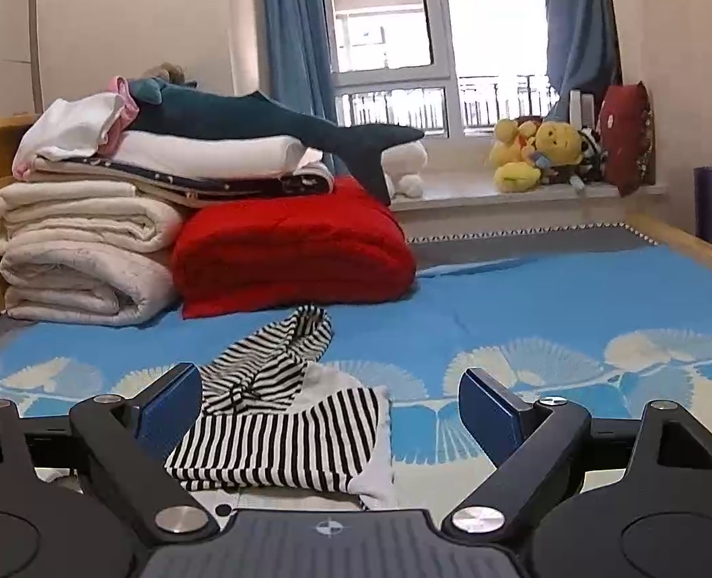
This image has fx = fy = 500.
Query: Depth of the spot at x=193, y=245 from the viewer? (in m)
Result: 1.143
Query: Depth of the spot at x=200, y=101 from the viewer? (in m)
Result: 1.299
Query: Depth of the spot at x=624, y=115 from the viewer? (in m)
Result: 1.496
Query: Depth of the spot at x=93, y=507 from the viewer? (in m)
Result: 0.056
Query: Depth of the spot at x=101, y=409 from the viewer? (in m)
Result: 0.087
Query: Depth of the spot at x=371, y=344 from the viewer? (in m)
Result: 0.991
